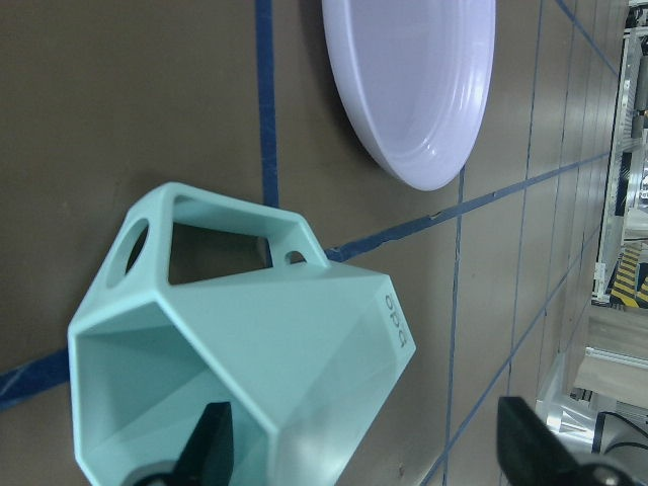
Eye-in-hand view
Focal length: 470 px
Could you estimate how far pixel column 184, row 333 is from the camera? roughly 11.5 centimeters
What is the depth value of pixel column 47, row 224? roughly 13.1 centimeters
Order pixel column 277, row 367 and pixel column 142, row 181 by distance to the camera: which is closest? pixel column 277, row 367
Calculate the distance from pixel column 47, row 224 to pixel column 184, row 333. roughly 5.4 centimeters
Tell me the distance between the camera and pixel column 13, row 358. roughly 12.8 centimeters
